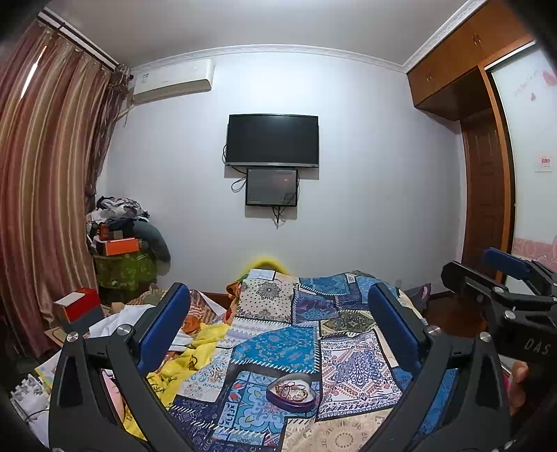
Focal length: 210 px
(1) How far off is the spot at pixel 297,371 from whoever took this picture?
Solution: Depth: 0.43 m.
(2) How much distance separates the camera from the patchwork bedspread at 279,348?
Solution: 0.52 m, roughly.
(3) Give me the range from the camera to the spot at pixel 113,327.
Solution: Somewhere near 0.60 m.
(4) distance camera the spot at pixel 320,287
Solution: 1.02 m from the camera.
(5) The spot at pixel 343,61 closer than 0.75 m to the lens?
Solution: No.
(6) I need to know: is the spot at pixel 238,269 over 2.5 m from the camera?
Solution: No.
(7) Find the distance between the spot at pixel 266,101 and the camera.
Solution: Roughly 1.64 m from the viewpoint.
